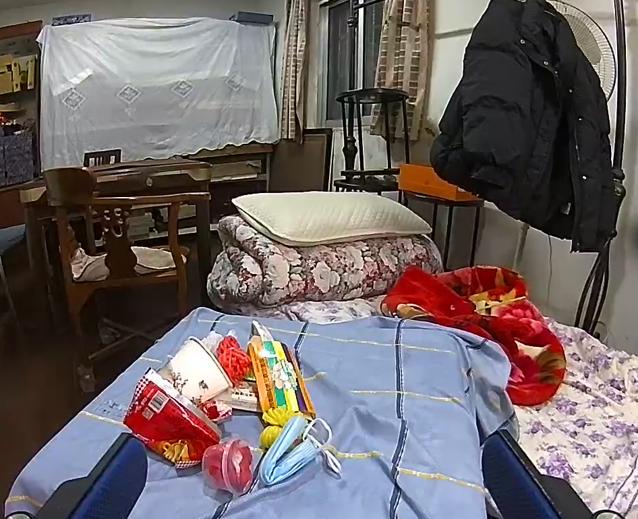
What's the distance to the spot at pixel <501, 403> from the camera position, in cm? 65 cm
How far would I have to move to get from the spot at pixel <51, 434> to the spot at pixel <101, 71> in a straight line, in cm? 274 cm
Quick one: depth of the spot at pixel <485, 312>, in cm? 112 cm
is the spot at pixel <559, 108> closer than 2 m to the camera yes
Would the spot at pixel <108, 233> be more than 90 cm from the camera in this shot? yes
